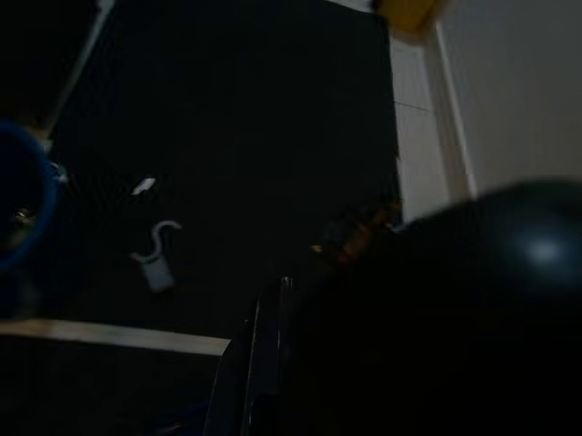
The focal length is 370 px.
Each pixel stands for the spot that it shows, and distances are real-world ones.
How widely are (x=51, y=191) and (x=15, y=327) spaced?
0.32 metres

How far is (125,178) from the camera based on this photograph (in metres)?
0.81

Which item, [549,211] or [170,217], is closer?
[549,211]

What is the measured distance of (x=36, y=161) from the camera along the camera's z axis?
0.52m

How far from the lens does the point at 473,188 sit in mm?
971

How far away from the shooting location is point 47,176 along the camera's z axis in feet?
1.62

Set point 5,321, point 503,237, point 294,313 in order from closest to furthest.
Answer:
1. point 503,237
2. point 294,313
3. point 5,321

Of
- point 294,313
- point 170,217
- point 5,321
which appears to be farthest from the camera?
point 170,217

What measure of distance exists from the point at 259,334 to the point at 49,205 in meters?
0.50

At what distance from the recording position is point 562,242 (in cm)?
6.3

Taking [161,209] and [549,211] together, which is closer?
[549,211]

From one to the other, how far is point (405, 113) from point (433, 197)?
29.7cm

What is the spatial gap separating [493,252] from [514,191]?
2.3 centimetres

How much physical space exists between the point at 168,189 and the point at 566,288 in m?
0.83

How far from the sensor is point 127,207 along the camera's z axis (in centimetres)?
78.3

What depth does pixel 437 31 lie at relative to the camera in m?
1.23

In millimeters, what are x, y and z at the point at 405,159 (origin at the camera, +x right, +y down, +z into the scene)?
(323, -159, 1051)

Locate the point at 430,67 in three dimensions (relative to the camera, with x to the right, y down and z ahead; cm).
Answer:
(46.6, -49.7, 123.2)

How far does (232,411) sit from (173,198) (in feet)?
2.60

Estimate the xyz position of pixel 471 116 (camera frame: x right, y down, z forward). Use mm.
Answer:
(499, -274, 1018)

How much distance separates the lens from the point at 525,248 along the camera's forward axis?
0.211ft

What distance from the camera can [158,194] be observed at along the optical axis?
2.667 feet

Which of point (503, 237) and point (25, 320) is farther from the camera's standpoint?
point (25, 320)
